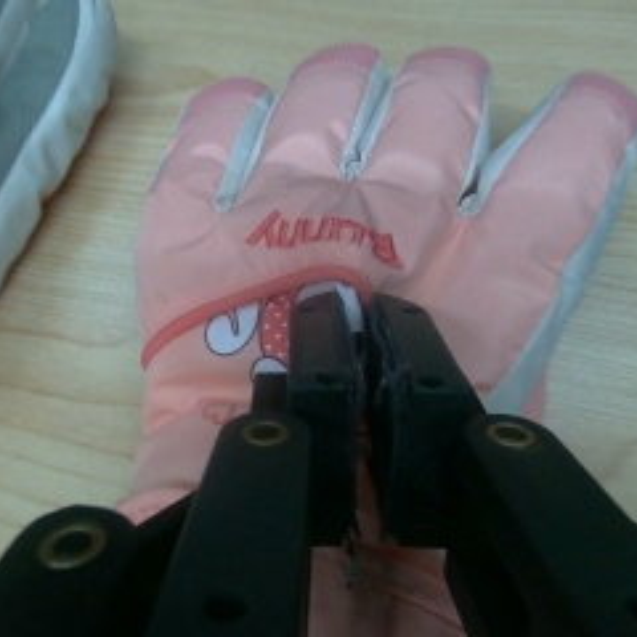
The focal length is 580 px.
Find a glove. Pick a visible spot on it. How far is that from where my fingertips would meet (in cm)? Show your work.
Where the fingertips would meet: pixel (341, 351), depth ≈ 11.2 cm
Glove: pixel (338, 181), depth ≈ 12.1 cm
Forward = object depth − fingertip depth = 12.1 − 11.2 = 0.9 cm
Right of the fingertips ≈ 0.0 cm
Down from the fingertips ≈ -3.5 cm
Straight-line distance = √(forward² + right² + down²) = √(0.9² + 0.0² + (-3.5)²) = 3.6 cm
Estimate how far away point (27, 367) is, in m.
0.153
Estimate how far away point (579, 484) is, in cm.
6.2
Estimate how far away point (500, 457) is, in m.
0.067
